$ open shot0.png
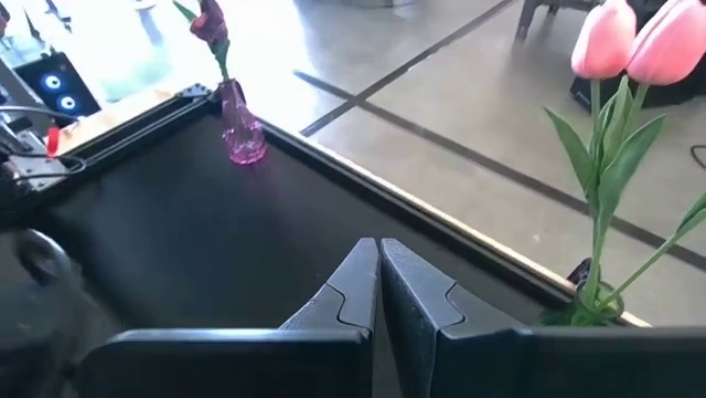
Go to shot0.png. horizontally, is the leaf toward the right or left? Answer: right
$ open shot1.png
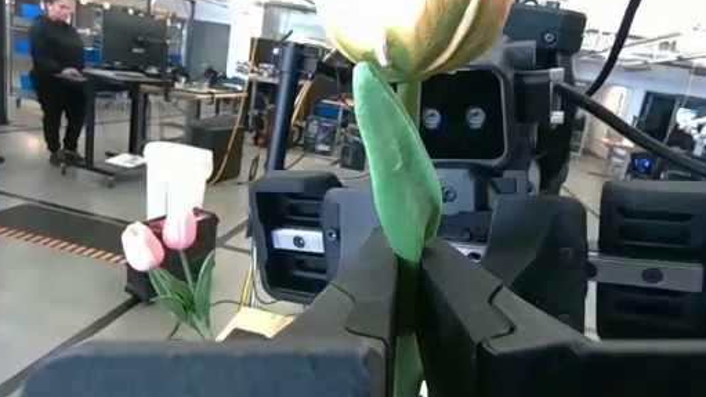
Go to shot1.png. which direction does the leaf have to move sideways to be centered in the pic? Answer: right
